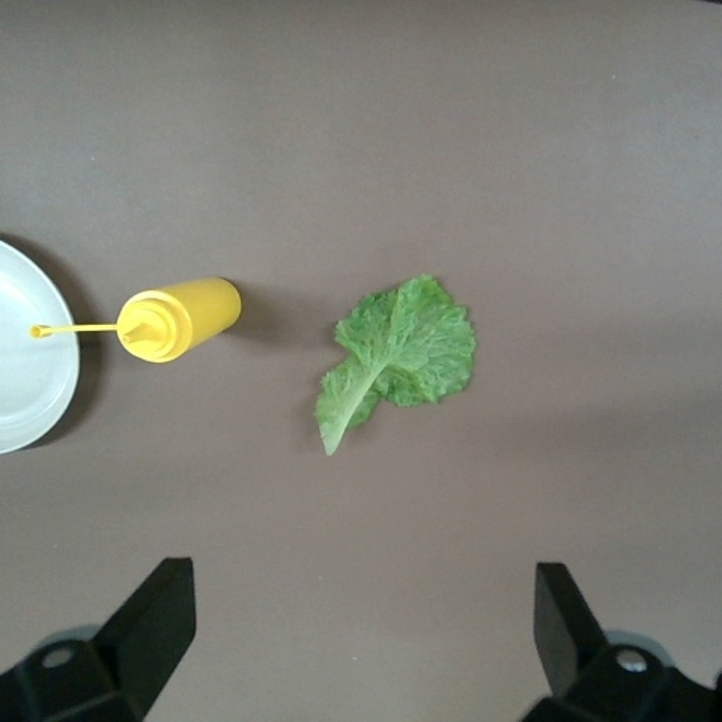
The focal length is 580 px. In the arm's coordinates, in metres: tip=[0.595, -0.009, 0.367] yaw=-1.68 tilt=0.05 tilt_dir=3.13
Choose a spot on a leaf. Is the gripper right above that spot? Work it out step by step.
Leaf: pixel (406, 337)
Spot straight below the gripper: (389, 364)
Gap right in the image ≈ 0.015 m
Gap up in the image ≈ 0.023 m
Image right, in the arm's axes = (cos(yaw), sin(yaw)) = (cos(-1.68), sin(-1.68)) = (-0.109, -0.994)
Image up, in the arm's axes = (-sin(yaw), cos(yaw)) = (0.994, -0.109)
Move = gap right × image right + gap up × image up = 0.015 × (-0.109, -0.994) + 0.023 × (0.994, -0.109) = (0.021, -0.017) m
Goal = tip + move = (0.595, -0.009) + (0.021, -0.017) = (0.616, -0.026) m
Distance to move = √(0.021² + (-0.017)²) = 0.027 m
Lined up (within 0.02 m)? 0.027 ≥ 0.02, so no
